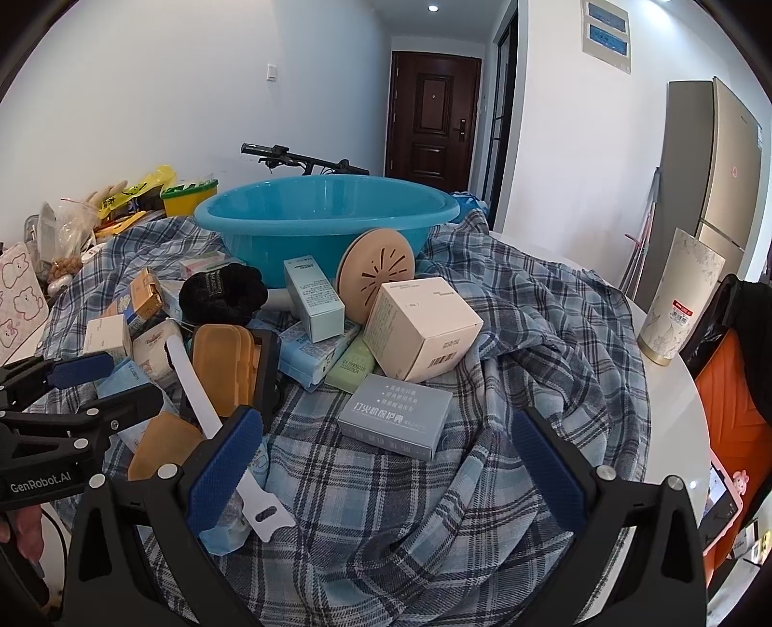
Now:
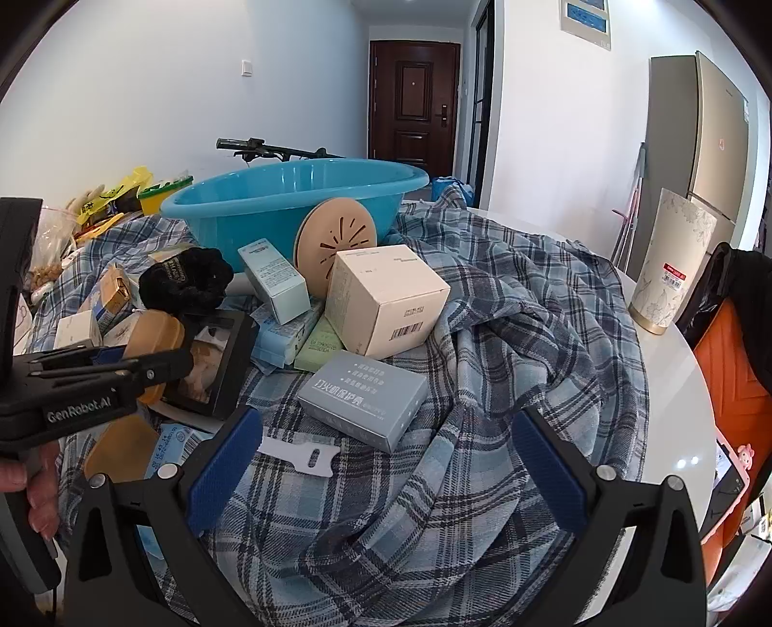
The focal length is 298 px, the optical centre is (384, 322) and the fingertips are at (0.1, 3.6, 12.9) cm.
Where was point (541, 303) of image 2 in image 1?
[559, 335]
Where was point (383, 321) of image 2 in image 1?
[425, 352]
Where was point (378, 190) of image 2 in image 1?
[417, 221]
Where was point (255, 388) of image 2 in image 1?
[297, 405]
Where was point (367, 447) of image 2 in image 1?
[405, 463]
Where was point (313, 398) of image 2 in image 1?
[354, 420]
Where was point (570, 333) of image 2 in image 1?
[584, 365]
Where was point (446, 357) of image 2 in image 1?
[475, 384]
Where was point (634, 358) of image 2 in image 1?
[640, 388]
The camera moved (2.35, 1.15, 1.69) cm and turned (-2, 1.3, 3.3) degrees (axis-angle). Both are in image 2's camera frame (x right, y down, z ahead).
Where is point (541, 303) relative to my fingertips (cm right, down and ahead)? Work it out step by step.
Same point in image 1: (559, 335)
Lens distortion: too large to triangulate
Depth by eye ~ 26.6 cm
Right of the camera ~ 15.5 cm
Down from the camera ~ -1.9 cm
From the fingertips = (right, down, depth) - fingertips = (15.5, -1.9, 26.6) - (0.1, 3.6, 12.9) = (15.4, -5.5, 13.7) cm
Between the fingers? no
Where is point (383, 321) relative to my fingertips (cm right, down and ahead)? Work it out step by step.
Same point in image 1: (425, 352)
Lens distortion: small
With the camera's turn undone = (425, 352) rotated by (2, -1.3, -3.3) degrees = (419, 339)
Shift in x = 419 - 383 = 36 px
Pixels from centre = 419 - 384 = 35 px
Depth = (focal length * move right - pixels from centre * move ahead) / shift = (298 * 2.35 - 35 * 1.69) / 36 = (700.3 - 59.15) / 36 = 641.15 / 36 = 17.8 cm
Right of the camera = (x - centre x) * depth / focal length = (383 - 384) * 17.8 / 298 = -0.1 cm
Down from the camera = (y - centre y) * depth / focal length = (321 - 322) * 17.8 / 298 = -0.1 cm
From the fingertips = (right, down, depth) - fingertips = (-0.1, -0.1, 17.8) - (0.1, 3.6, 12.9) = (-0.2, -3.7, 4.9) cm
Between the fingers? no
